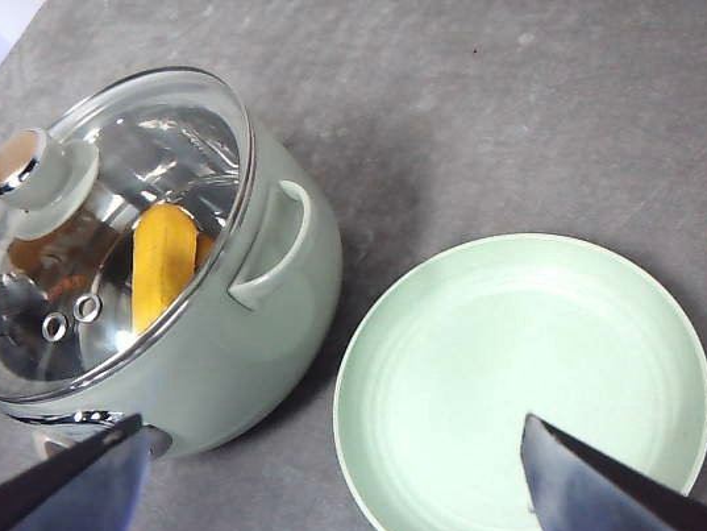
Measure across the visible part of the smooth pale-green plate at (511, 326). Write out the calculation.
True size: about 19.9 cm
Edges: (366, 515), (668, 294)
Apparent size = sqrt((668 - 366)^2 + (515 - 294)^2) = 374 px
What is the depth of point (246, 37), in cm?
65.9
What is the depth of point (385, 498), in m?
0.344
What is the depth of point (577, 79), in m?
0.430
